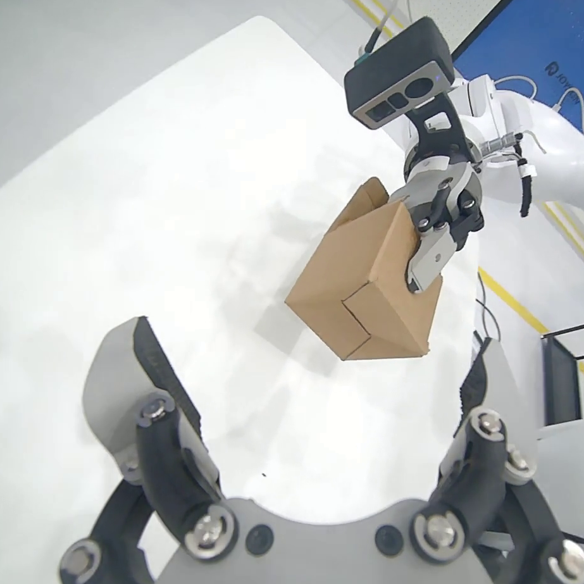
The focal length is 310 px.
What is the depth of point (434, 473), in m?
0.40
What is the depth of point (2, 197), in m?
0.22
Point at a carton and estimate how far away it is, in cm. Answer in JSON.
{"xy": [364, 285], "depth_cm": 17.8}
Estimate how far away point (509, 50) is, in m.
2.12
